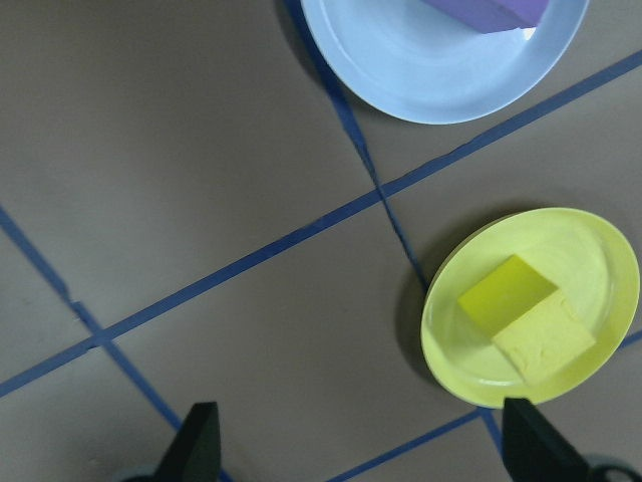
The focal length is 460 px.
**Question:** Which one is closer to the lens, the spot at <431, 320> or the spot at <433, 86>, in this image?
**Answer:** spot at <433, 86>

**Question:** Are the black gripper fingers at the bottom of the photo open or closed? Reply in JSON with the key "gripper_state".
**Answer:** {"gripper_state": "open"}

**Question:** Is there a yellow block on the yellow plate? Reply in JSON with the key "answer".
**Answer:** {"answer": "yes"}

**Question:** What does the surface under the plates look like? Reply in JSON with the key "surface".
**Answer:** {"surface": "flat and greyish, marked with crossing blue lines"}

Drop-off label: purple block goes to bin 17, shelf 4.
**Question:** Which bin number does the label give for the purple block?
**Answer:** The label gives bin 17 for the purple block.

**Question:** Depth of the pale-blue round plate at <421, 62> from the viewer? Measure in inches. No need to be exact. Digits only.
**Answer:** 12

